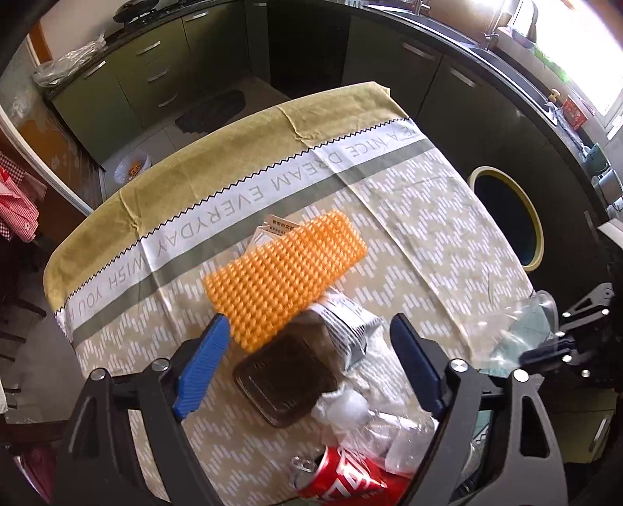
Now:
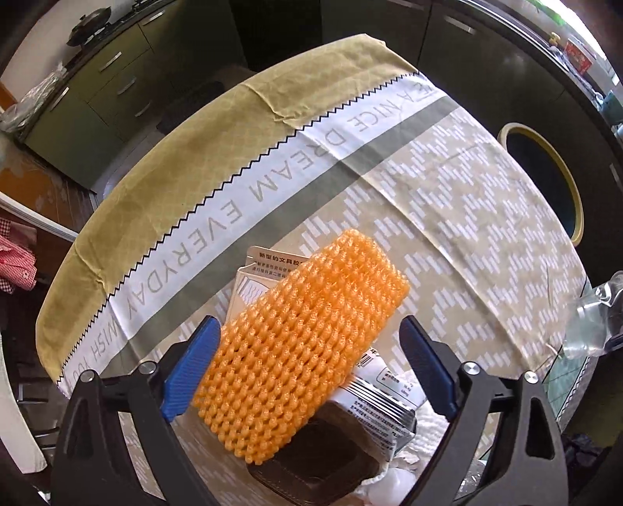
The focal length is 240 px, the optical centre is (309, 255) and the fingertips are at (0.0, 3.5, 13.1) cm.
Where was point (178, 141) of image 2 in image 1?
[225, 137]
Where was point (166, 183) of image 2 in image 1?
[209, 164]
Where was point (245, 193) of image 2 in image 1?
[267, 183]
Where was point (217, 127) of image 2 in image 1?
[254, 134]
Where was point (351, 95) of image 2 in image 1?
[352, 130]
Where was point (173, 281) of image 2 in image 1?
[203, 232]
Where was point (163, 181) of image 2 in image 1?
[208, 163]
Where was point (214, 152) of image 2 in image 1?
[249, 151]
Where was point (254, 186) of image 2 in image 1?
[275, 179]
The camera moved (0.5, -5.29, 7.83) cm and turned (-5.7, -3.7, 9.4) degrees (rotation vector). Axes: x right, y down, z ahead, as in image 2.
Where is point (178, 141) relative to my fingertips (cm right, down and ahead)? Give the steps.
Same point in image 1: (225, 137)
Lens distortion: too large to triangulate
Estimated depth ≈ 17.9 cm
Right of the camera ≈ -12.0 cm
Down from the camera ≈ -10.4 cm
From the fingertips = (right, down, depth) - fingertips = (-12.0, -10.4, 17.9) - (0.0, 3.5, 13.1) = (-12.0, -13.9, 4.8) cm
If I closed now, would that point be between the fingertips? no
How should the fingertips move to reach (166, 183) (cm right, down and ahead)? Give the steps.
Same point in image 1: (209, 164)
Lens distortion: too large to triangulate
Estimated depth ≈ 18.3 cm
Right of the camera ≈ -13.0 cm
Down from the camera ≈ -6.6 cm
From the fingertips = (right, down, depth) - fingertips = (-13.0, -6.6, 18.3) - (0.0, 3.5, 13.1) = (-13.0, -10.1, 5.2) cm
If I closed now, would that point be between the fingertips? no
